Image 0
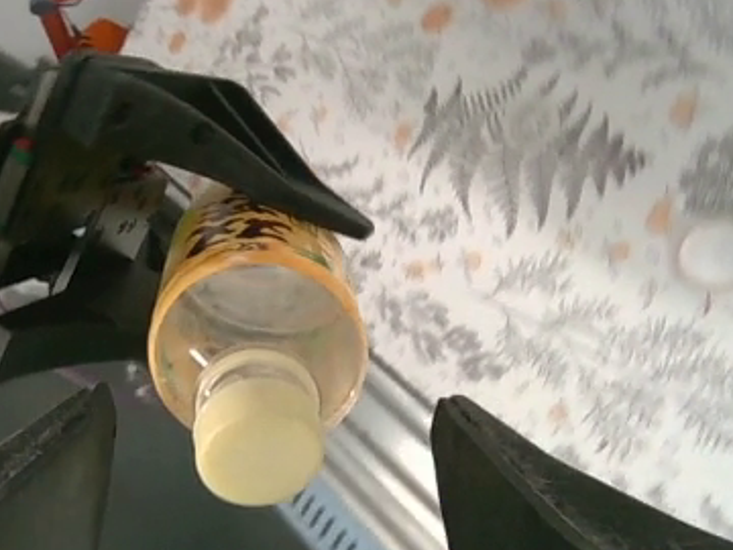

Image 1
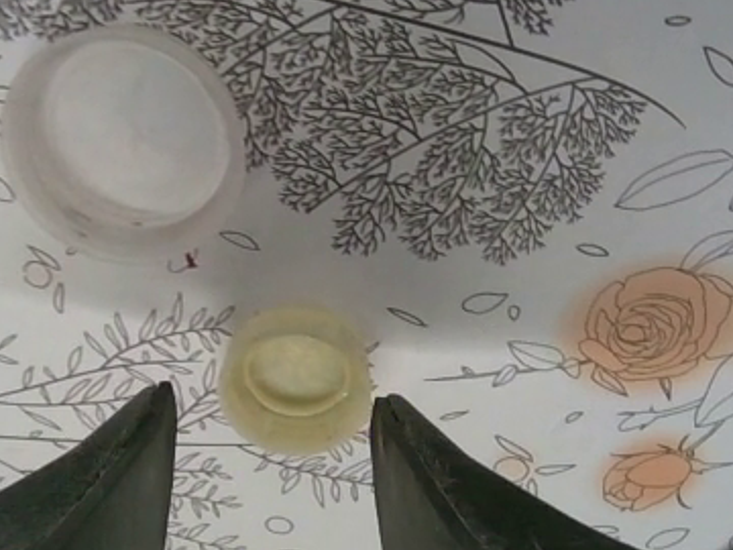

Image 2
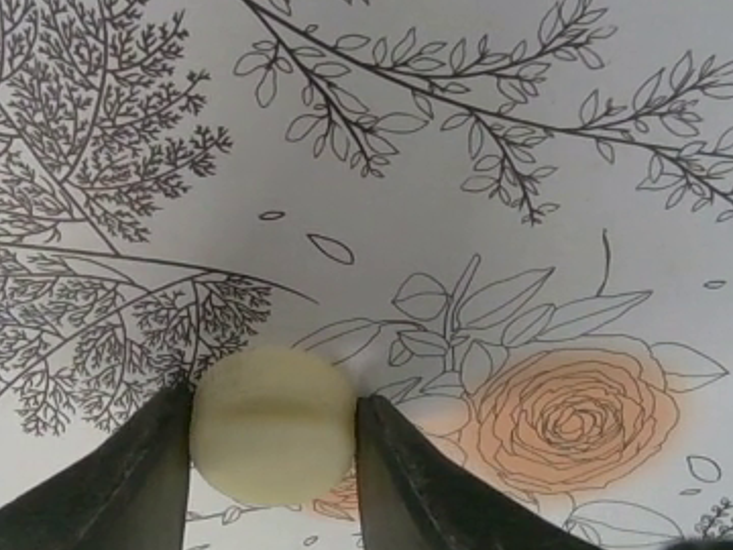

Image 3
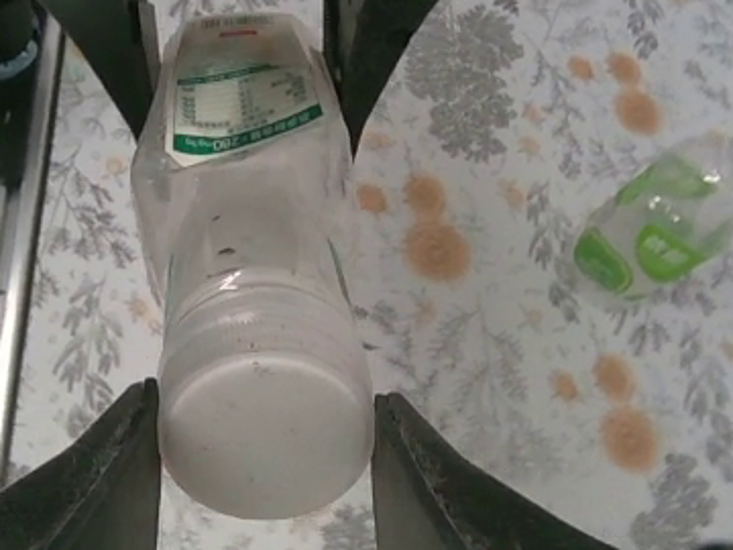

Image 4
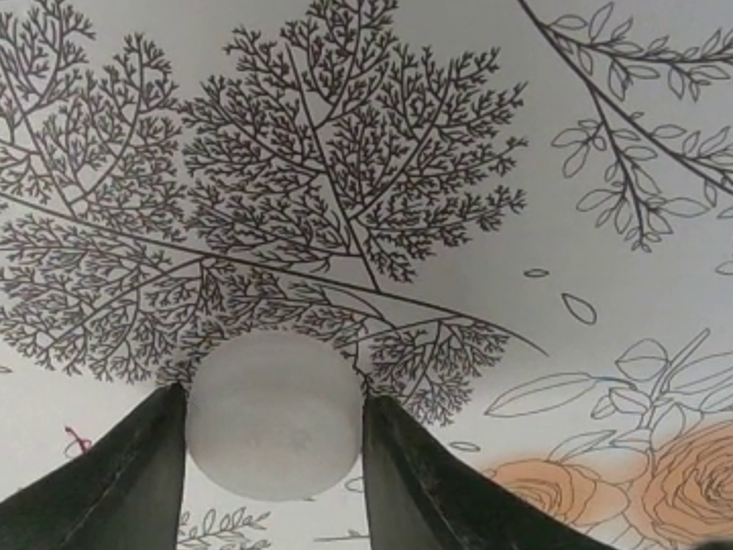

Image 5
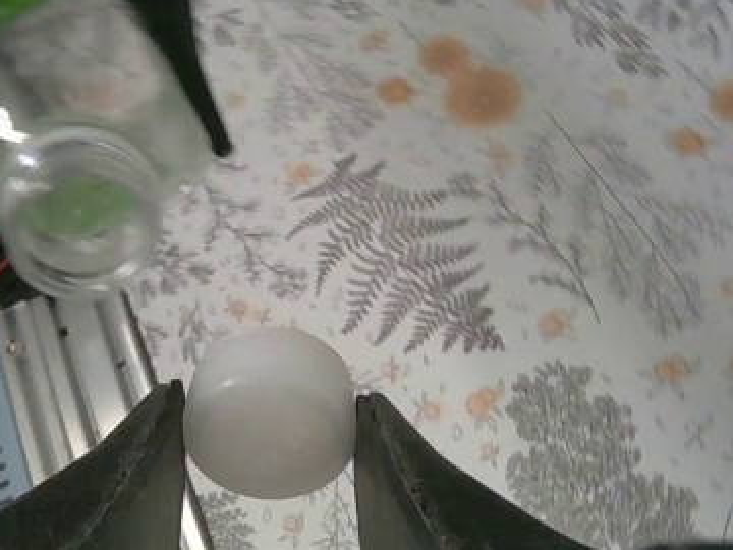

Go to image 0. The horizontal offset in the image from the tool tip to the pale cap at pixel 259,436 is 0.3 cm left.
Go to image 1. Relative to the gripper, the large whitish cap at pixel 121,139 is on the left.
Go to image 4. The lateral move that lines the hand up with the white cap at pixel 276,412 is 0.1 cm right.
